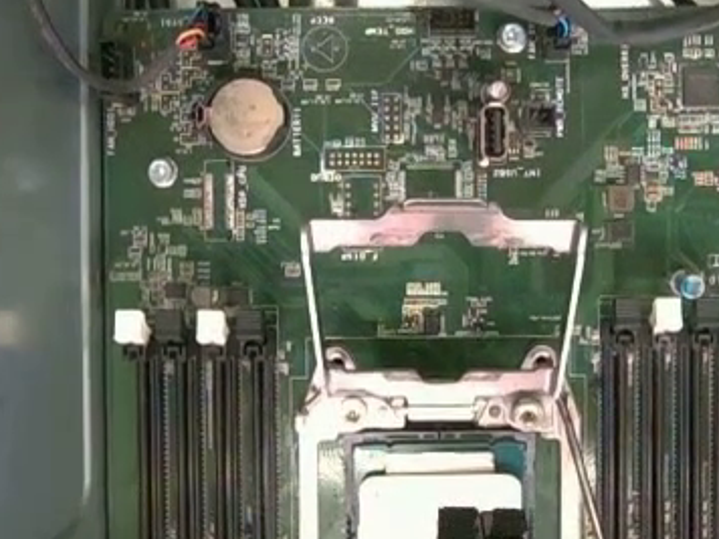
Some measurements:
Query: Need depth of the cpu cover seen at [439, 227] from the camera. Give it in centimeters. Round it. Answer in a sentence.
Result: Along the camera's viewing axis, the cpu cover seen at [439, 227] is 21 centimeters out.
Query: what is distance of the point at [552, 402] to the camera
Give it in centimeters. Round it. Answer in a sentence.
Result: The z-distance from the camera to the point at [552, 402] is 21 centimeters.
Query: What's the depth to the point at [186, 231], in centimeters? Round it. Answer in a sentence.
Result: The range from the camera to the point at [186, 231] is 22 centimeters.
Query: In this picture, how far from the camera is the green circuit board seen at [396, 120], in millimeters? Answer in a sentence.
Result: From where the picture was taken, the green circuit board seen at [396, 120] is about 215 millimeters away.
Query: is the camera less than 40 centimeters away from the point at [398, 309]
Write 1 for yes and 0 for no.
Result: 1
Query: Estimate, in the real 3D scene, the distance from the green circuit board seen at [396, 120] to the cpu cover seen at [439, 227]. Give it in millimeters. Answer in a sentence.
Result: A string stretched from the green circuit board seen at [396, 120] to the cpu cover seen at [439, 227] would measure 32 millimeters.
